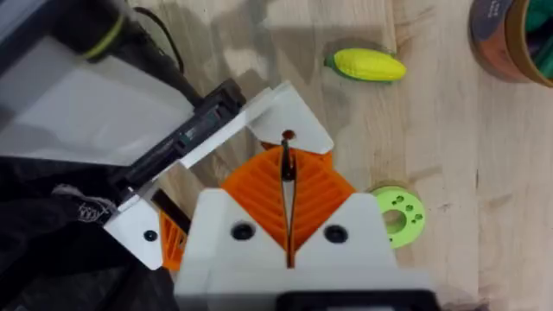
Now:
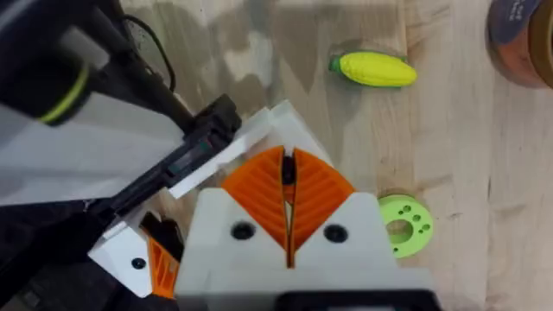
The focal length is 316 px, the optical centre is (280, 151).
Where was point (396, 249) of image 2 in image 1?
[391, 240]
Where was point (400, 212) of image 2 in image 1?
[393, 203]
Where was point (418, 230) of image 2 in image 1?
[411, 220]
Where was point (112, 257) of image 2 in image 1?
[125, 229]
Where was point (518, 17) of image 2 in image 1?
[495, 14]
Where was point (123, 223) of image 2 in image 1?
[137, 196]
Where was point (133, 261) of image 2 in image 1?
[145, 233]
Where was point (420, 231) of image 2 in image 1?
[413, 221]
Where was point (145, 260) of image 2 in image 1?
[157, 233]
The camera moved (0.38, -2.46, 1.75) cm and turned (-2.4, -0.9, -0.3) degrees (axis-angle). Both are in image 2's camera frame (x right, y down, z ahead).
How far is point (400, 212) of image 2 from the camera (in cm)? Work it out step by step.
Same point in image 1: (393, 203)
Lens distortion: small
Corrected for the turn = (393, 203) rotated by (2.4, 0.9, 0.3) degrees = (398, 190)
Parallax in y = 190 − 212 = -22 px
Pixels from centre = 190 − 151 = 39 px
Depth = (focal length × move down − pixels from centre × move ahead) / parallax = (316 × (-2.46) − 39 × 1.75) / (-22) = (-777.36 − 68.25) / (-22) = -845.61 / (-22) = 38.4 cm
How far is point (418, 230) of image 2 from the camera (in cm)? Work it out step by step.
Same point in image 1: (411, 220)
Lens distortion: small
Corrected for the turn = (411, 220) rotated by (2.4, 0.9, 0.3) degrees = (415, 207)
Parallax in y = 207 − 230 = -23 px
Pixels from centre = 207 − 151 = 56 px
Depth = (focal length × move down − pixels from centre × move ahead) / parallax = (316 × (-2.46) − 56 × 1.75) / (-23) = (-777.36 − 98) / (-23) = -875.36 / (-23) = 38.1 cm
